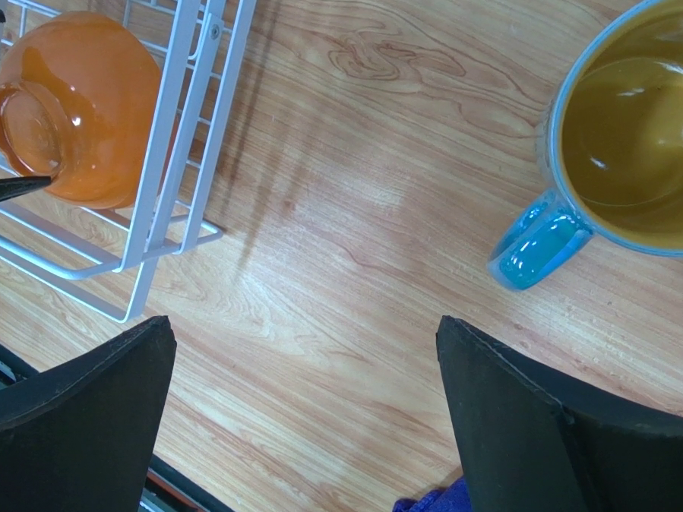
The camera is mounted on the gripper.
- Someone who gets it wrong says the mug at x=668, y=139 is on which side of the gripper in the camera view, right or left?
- left
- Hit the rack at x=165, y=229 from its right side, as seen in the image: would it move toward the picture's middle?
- no
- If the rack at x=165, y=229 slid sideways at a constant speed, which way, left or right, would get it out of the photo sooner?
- left
